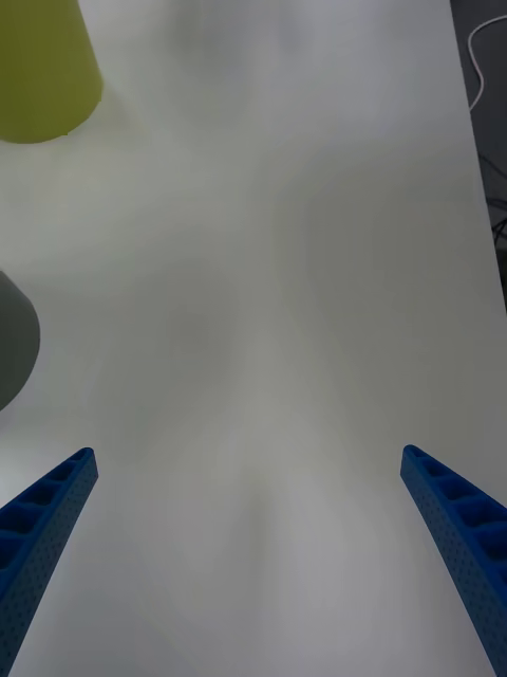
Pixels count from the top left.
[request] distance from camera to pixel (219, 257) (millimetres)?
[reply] 415 millimetres
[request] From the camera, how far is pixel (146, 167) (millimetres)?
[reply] 461 millimetres
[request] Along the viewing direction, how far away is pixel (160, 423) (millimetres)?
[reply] 359 millimetres
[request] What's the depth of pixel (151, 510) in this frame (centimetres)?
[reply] 34 centimetres
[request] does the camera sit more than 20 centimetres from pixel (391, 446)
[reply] yes
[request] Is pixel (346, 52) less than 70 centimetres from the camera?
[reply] yes
